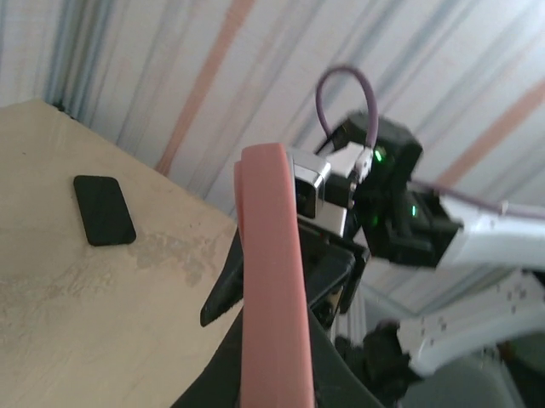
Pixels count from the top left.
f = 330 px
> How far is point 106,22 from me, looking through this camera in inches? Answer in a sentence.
The depth of point 106,22 is 25.5 inches.
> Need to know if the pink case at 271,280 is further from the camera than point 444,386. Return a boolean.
False
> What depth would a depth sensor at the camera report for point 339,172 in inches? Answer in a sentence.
Point 339,172 lies at roughly 8.4 inches from the camera.
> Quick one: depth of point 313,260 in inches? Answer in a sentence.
The estimated depth of point 313,260 from the camera is 9.2 inches.
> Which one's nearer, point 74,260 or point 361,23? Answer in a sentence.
From the camera's viewpoint, the closer of point 74,260 and point 361,23 is point 74,260.
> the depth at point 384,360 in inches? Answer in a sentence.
In this image, the depth of point 384,360 is roughly 19.3 inches.
